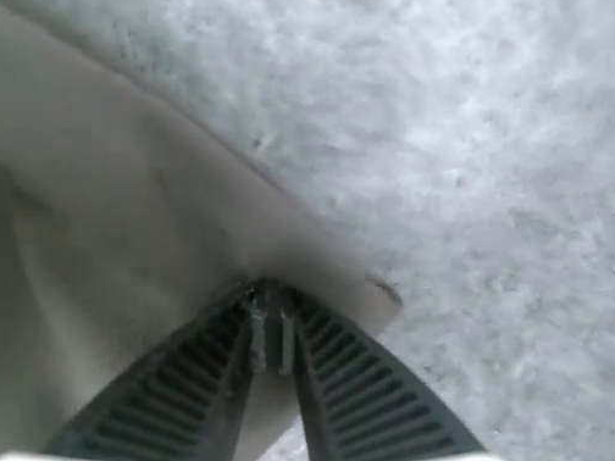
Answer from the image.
In camera coordinates, the grey bench at <502, 99> has a depth of 0.112 meters.
The distance separating the grey bench at <502, 99> and point <576, 79> is roughly 0.016 meters.
The straight-line distance between point <305, 92> and point <188, 137> is 0.025 meters.
Measured from the camera, point <188, 137> is 0.108 meters away.
